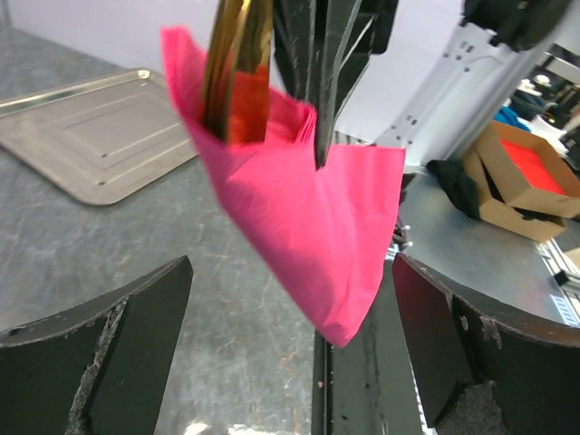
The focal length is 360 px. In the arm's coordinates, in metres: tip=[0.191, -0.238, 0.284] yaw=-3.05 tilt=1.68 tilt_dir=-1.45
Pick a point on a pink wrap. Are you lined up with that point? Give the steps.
Pink wrap: pixel (321, 226)
Going straight down, the gripper lands at: (291, 263)
Gap right in the picture ≈ 0.012 m
Gap up in the picture ≈ 0.019 m
Picture right, in the arm's axes = (cos(yaw), sin(yaw)) = (cos(-3.05), sin(-3.05)) = (-0.996, -0.091)
Picture up, in the arm's axes = (-sin(yaw), cos(yaw)) = (0.091, -0.996)
Move = gap right · picture right + gap up · picture up = 0.012 · (-0.996, -0.091) + 0.019 · (0.091, -0.996) = (-0.010, -0.020) m
Target = tip + move = (0.191, -0.238) + (-0.010, -0.020) = (0.181, -0.258) m
Length of the move = √((-0.010)² + (-0.020)²) = 0.022 m
Lined up (within 0.02 m)? 0.022 ≥ 0.02, so no
